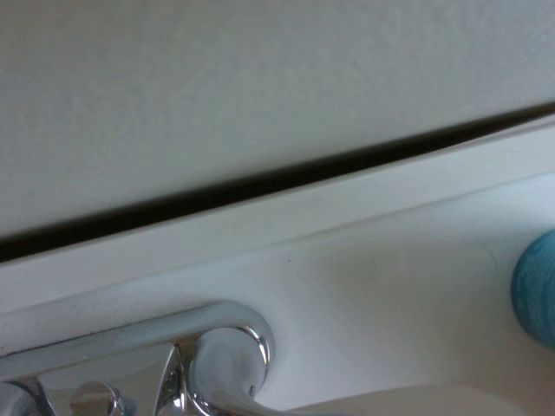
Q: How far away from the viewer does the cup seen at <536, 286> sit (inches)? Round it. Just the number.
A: 10
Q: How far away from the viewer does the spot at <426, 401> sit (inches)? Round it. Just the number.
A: 11
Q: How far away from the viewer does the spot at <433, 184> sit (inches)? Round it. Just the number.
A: 8
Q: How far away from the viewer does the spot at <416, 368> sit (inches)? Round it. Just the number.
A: 10
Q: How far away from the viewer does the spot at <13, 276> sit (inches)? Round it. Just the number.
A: 8
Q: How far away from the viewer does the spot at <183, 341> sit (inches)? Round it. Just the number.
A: 10
